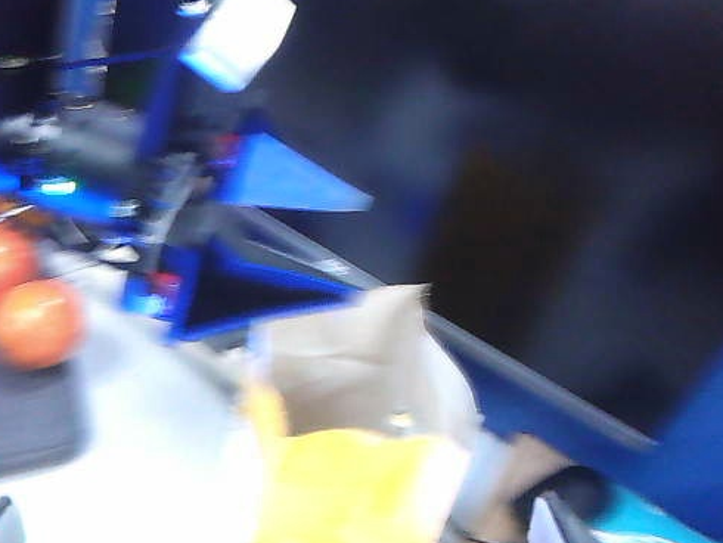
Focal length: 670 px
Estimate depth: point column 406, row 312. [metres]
About 0.424 metres.
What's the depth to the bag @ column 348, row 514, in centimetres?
About 34.3 centimetres.
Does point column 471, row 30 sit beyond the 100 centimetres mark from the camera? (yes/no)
No.
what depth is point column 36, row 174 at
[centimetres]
About 28.1 centimetres.
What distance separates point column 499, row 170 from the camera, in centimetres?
About 52.7 centimetres.
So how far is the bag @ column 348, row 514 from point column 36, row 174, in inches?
About 8.6 inches.
